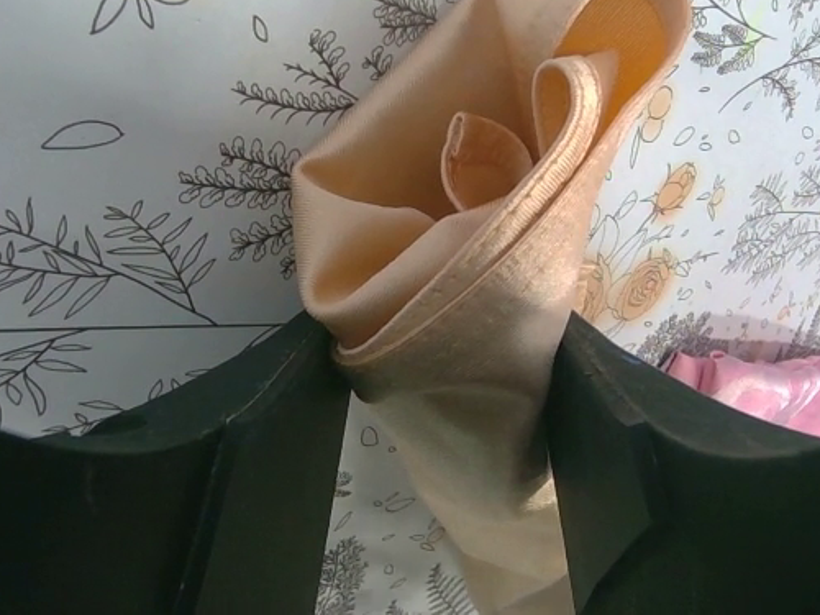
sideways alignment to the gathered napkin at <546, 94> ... 1.8 centimeters right
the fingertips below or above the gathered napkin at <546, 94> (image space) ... below
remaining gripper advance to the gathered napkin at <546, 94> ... 0.7 centimeters
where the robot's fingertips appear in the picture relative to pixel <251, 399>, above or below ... above
